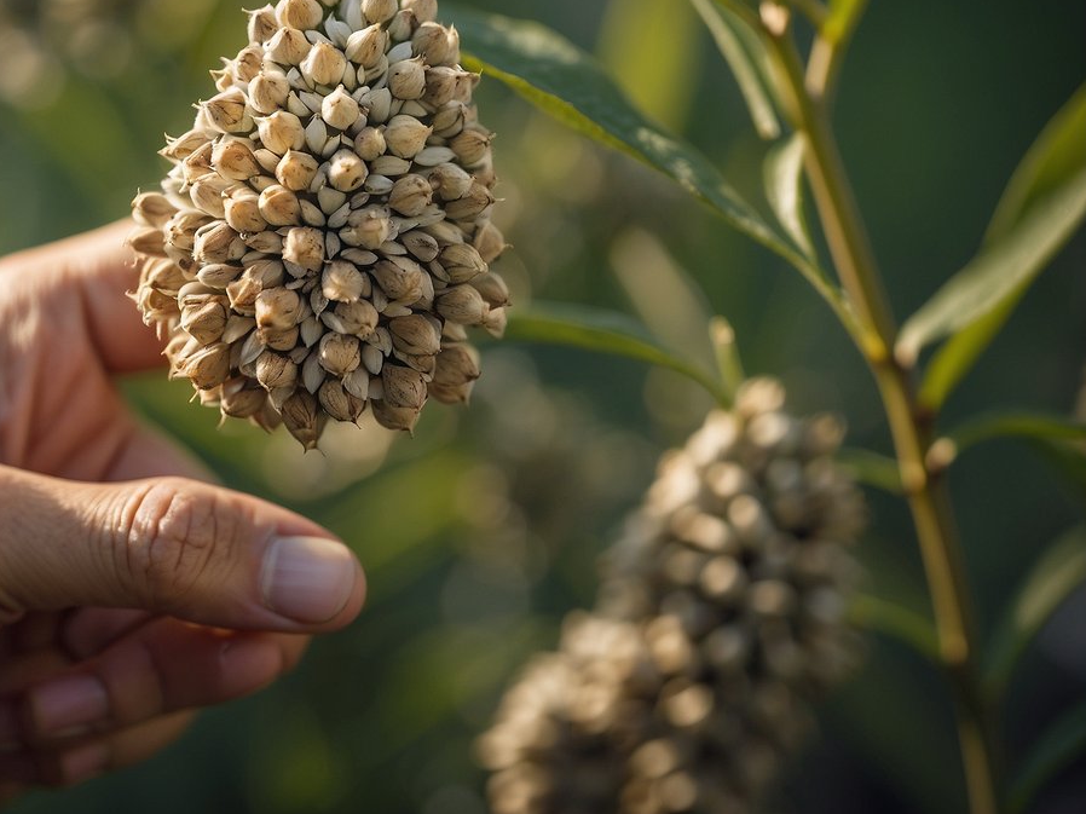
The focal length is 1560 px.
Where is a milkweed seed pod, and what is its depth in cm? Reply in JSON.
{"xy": [328, 212], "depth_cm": 23.0}
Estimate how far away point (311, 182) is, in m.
0.23
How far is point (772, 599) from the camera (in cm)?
29.4
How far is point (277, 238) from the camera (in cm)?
23.0
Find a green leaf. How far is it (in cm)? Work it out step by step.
Location: (611, 120)
Opposite edges: (450, 9), (851, 316)
Apparent span = √((851 − 450)² + (316 − 9)²) = 505 px
Actual span ≈ 8.2 cm
Distance from the camera = focal length × actual span / apparent span = 1560 × 8.2 / 505 = 25.3 cm
